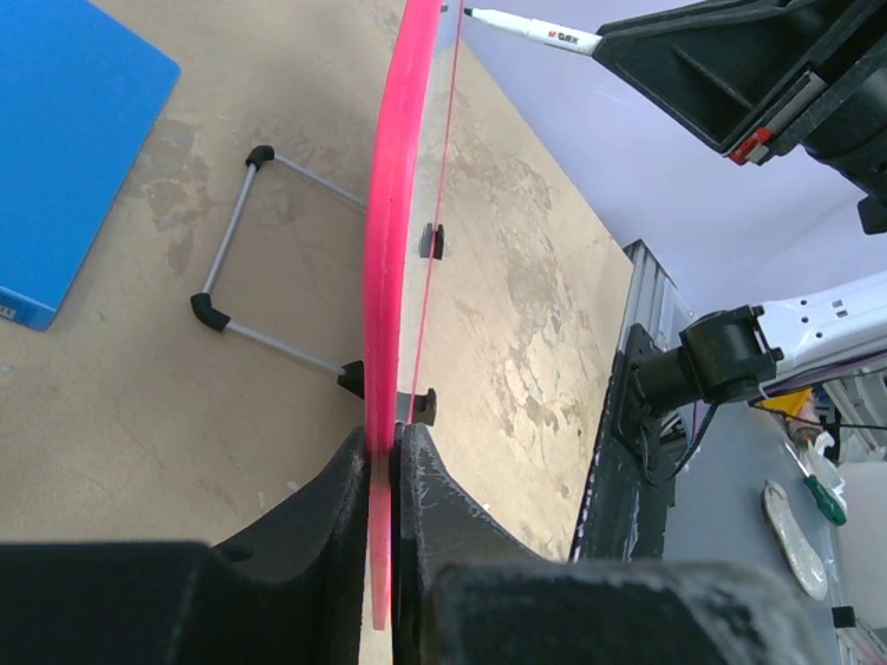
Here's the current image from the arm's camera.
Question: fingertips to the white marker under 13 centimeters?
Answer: no

